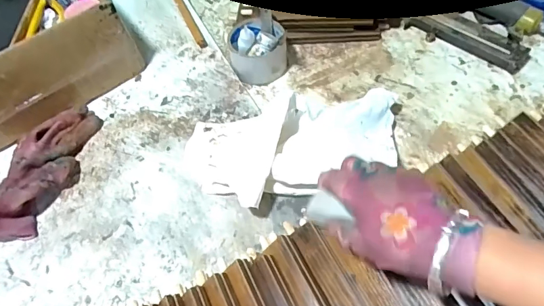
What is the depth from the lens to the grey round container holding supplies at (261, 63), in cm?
58.8
